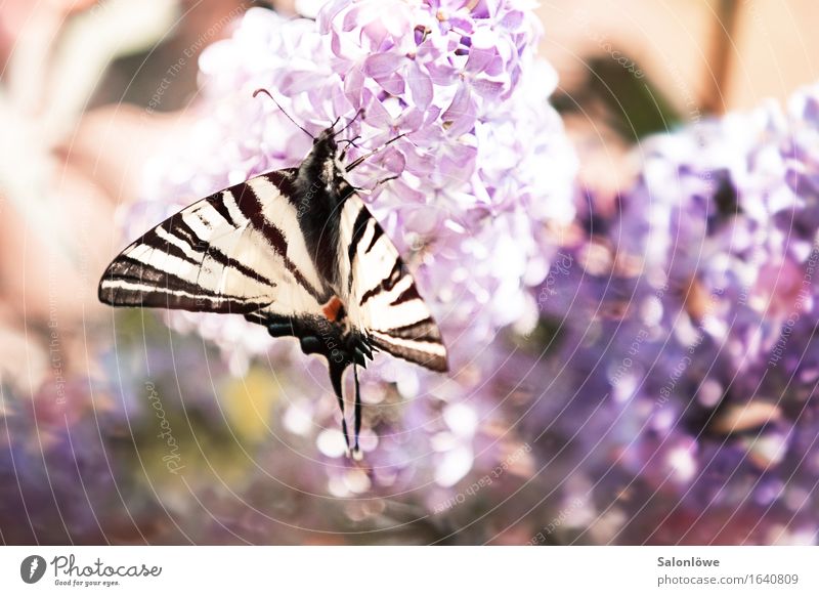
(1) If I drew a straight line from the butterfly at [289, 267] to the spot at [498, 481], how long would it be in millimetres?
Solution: 54
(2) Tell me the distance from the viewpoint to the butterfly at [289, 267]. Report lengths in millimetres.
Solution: 190
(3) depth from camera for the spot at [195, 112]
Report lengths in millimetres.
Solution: 193
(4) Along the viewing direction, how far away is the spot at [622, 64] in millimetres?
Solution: 197
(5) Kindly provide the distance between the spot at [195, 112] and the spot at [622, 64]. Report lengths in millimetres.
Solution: 76
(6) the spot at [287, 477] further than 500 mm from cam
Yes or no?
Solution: No.
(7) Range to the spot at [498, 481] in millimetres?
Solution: 198
